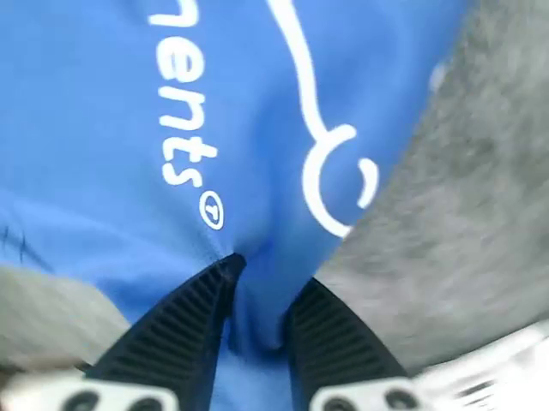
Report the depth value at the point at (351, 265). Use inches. 7.1 inches
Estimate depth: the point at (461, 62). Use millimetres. 128 millimetres
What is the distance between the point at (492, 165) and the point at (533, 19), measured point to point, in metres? 0.051 metres
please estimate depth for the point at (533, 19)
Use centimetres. 12.0 centimetres
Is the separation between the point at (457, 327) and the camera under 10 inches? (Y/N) Y
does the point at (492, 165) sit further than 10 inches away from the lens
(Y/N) N
